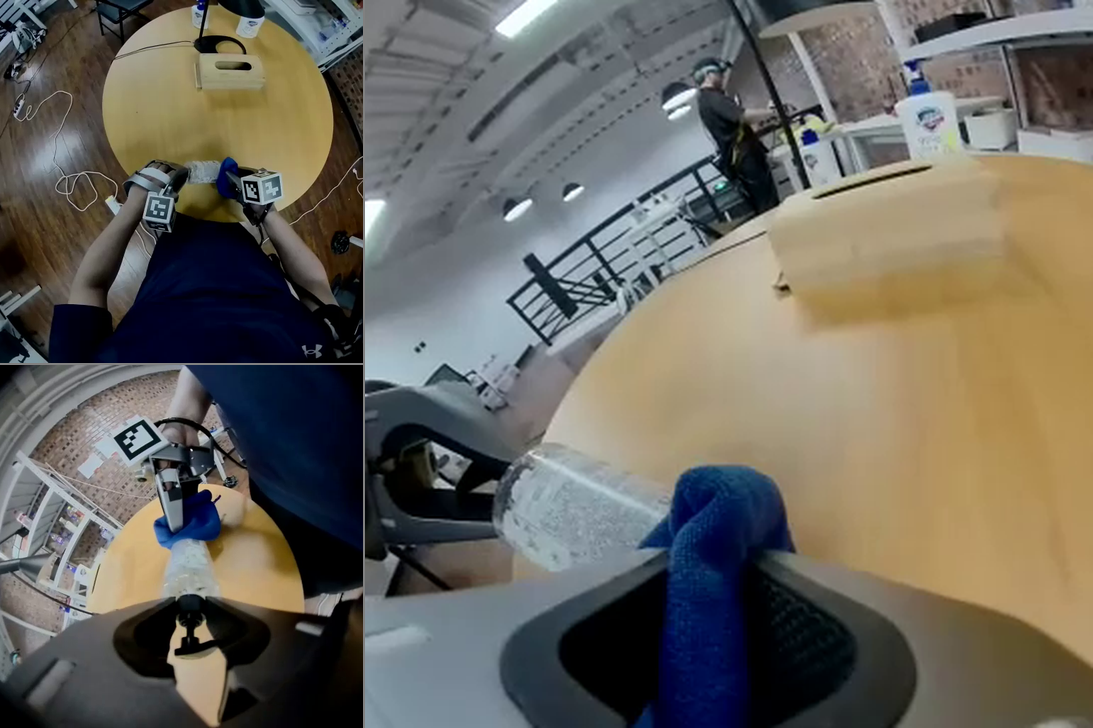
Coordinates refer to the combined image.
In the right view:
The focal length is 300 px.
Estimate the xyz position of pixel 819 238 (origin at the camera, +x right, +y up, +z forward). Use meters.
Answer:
(0.091, 0.130, 0.300)

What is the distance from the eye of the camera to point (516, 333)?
12.603 feet

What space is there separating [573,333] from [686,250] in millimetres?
1633

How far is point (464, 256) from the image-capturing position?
333.3 cm

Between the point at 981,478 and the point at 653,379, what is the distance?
32.6 cm

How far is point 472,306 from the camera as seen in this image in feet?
11.161

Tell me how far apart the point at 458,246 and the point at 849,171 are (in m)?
4.871

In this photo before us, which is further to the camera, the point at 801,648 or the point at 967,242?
the point at 967,242

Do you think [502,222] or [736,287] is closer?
[736,287]

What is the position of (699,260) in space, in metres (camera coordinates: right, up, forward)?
(-0.061, 0.222, 0.639)

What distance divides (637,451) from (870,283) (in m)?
0.283

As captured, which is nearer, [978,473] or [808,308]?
[978,473]

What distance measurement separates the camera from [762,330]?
1.053 feet

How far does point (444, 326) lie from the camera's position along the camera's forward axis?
309.5cm

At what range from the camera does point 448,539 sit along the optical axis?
4.80 inches

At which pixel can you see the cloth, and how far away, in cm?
(703, 640), 6.4 cm

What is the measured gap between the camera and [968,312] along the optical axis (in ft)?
0.670

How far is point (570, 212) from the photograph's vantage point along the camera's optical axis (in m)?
4.041

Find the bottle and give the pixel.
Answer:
(574, 507)
